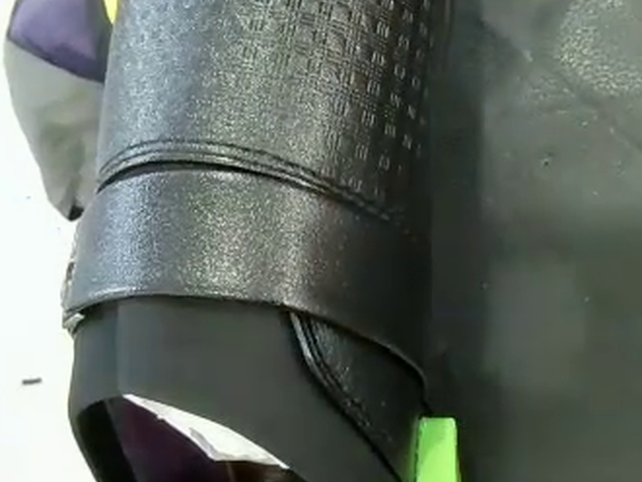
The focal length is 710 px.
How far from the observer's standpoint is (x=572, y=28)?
0.19 meters

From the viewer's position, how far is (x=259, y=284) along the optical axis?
0.345 ft

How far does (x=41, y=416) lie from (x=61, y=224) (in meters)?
0.50

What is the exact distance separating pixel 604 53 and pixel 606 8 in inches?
0.52

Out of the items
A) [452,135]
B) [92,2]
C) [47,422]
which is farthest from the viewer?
[47,422]

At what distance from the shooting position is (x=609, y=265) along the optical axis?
0.629ft

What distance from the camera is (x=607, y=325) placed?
193mm

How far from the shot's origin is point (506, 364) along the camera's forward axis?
0.21 m

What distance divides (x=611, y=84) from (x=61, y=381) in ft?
5.68

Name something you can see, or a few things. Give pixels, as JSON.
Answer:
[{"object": "glossy black textured shoe", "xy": [269, 123]}]

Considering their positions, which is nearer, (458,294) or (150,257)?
(150,257)

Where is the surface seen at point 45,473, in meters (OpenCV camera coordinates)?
(-0.734, 0.594, 1.694)

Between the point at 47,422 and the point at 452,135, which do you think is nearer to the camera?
the point at 452,135

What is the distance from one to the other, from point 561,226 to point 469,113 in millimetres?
43

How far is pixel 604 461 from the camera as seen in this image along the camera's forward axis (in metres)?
0.20

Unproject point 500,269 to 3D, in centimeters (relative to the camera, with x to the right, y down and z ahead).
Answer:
(5.4, 0.8, 20.7)

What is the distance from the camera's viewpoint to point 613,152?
18.7cm

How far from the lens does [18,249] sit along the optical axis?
6.060 feet
